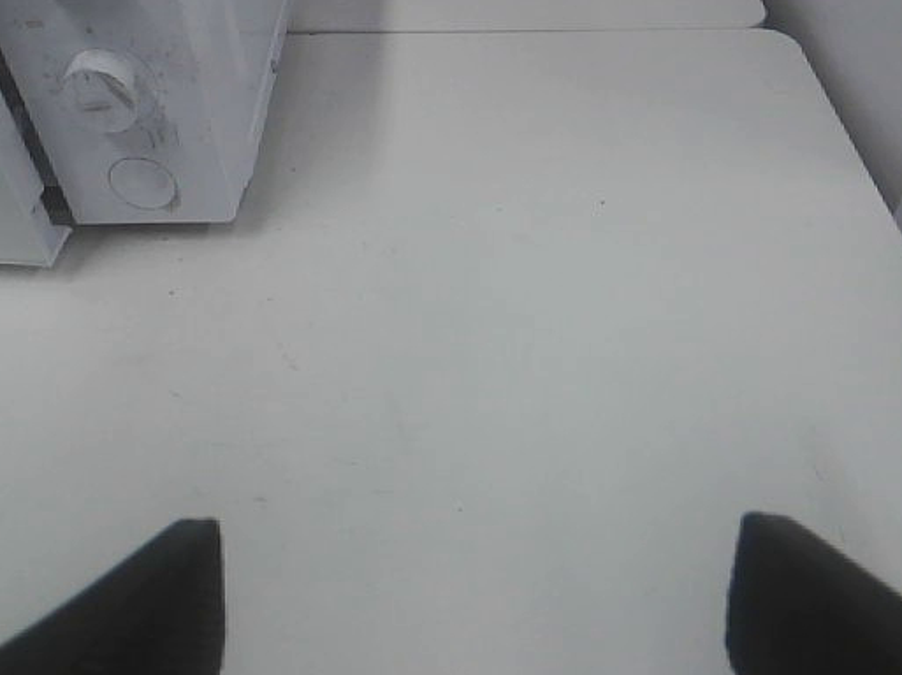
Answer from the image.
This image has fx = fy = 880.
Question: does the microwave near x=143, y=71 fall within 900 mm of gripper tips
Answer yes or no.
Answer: yes

